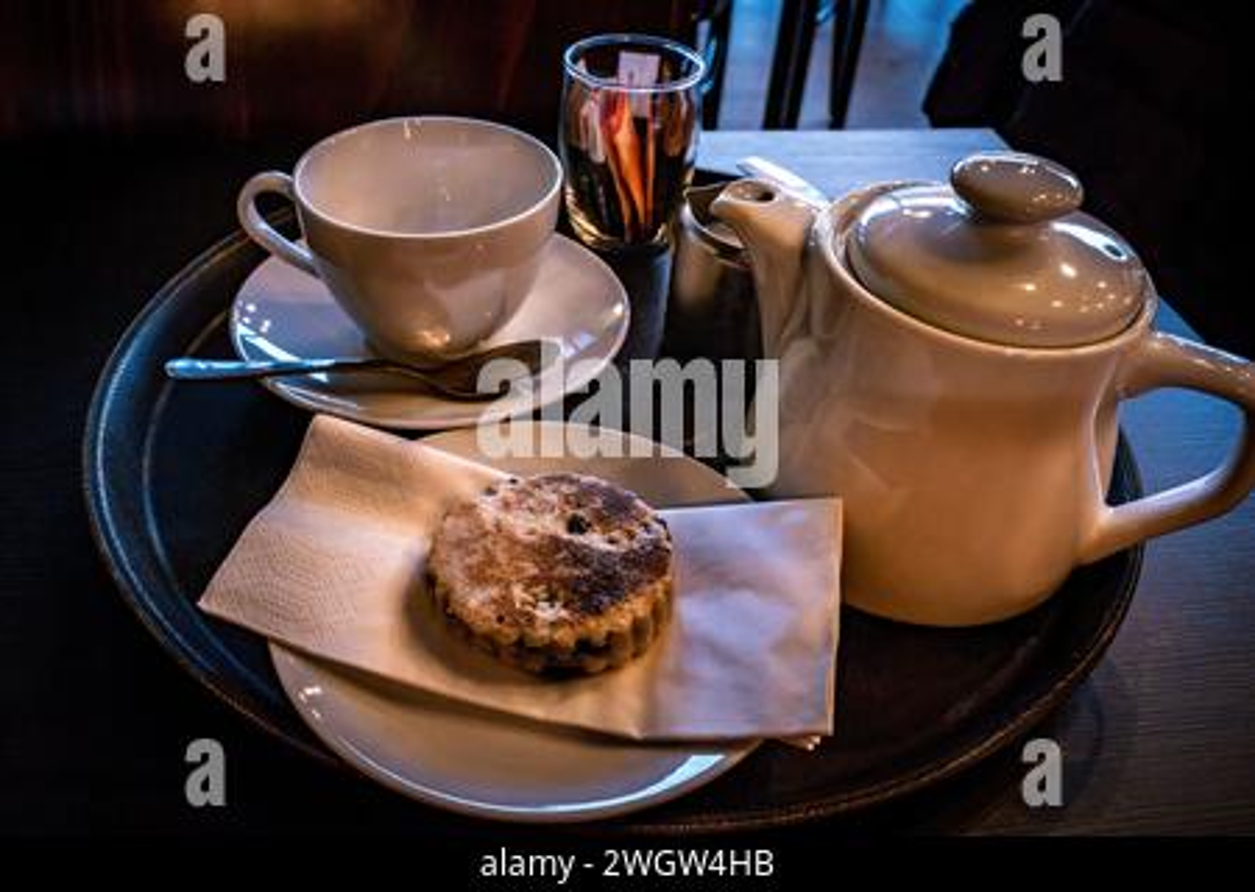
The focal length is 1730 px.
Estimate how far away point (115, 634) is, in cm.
55.5
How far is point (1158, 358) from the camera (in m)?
0.527
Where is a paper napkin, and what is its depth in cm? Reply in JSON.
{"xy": [397, 628], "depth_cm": 53.6}
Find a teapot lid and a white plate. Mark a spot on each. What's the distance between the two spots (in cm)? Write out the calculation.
Teapot lid: at (999, 255), depth ≈ 52.0 cm
White plate: at (495, 740), depth ≈ 51.4 cm
Offset in the image plane ≈ 21.0 cm
Depth offset = 52.0 − 51.4 = 0.6 cm
Distance = √(offset in the image plane² + depth offset²) = √(21.0² + 0.6²) = 21.0 cm
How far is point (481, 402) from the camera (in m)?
0.634
